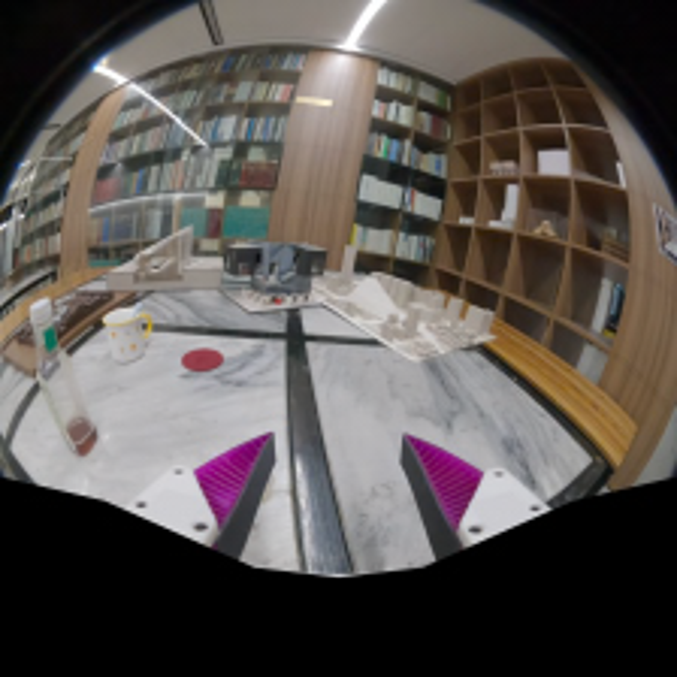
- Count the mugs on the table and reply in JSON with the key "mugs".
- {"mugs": 1}
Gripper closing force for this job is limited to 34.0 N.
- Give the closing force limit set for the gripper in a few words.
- 34.0 N
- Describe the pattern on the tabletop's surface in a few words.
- Grey marble veining on white
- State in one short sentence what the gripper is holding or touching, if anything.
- The gripper is not holding or touching anything.
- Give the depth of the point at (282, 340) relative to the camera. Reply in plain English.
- It's 0.633 meters away.
